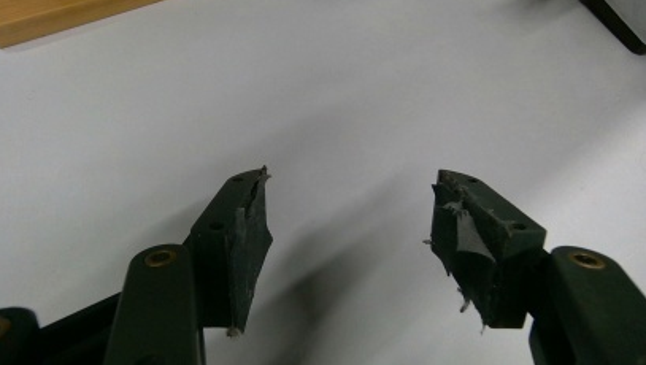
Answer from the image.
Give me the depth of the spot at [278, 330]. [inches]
I'd say 4.7 inches.

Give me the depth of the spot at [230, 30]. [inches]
I'd say 6.5 inches.

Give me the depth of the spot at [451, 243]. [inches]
I'd say 3.6 inches.

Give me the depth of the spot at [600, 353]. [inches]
I'd say 2.0 inches.

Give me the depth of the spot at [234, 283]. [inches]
I'd say 2.8 inches.

